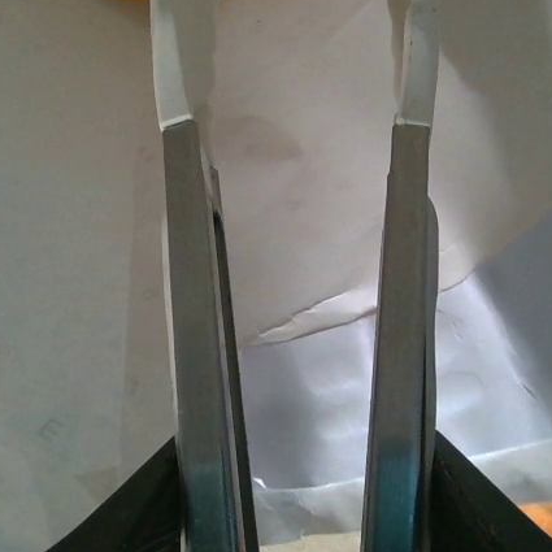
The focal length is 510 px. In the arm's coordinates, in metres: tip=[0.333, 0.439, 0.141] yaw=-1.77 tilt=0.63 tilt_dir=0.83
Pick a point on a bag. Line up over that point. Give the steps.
Bag: pixel (26, 233)
Going straight down, the gripper lands at: (306, 454)
Offset right in the picture ≈ -0.250 m
Offset up in the picture ≈ 0.028 m
Picture right, in the arm's axes = (cos(yaw), sin(yaw)) = (cos(-1.77), sin(-1.77)) = (-0.198, -0.980)
Picture up, in the arm's axes = (-sin(yaw), cos(yaw)) = (0.980, -0.198)
Move = offset right × picture right + offset up × picture up = -0.250 × (-0.198, -0.980) + 0.028 × (0.980, -0.198) = (0.077, 0.239) m
New position = tip + move = (0.333, 0.439) + (0.077, 0.239) = (0.410, 0.678) m
Distance to move = √(0.077² + 0.239²) = 0.251 m
Lined up to begin with (within 0.02 m)? 0.251 ≥ 0.02, so no
